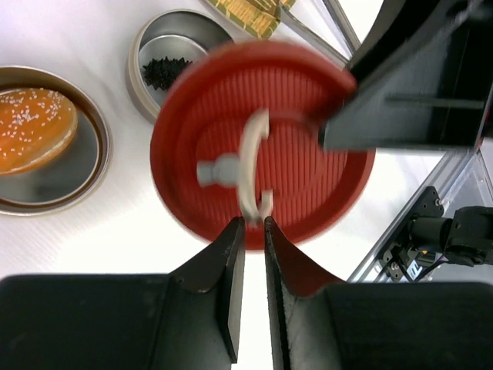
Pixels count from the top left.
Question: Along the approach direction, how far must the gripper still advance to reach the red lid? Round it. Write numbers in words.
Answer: four centimetres

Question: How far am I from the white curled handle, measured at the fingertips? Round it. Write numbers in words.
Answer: five centimetres

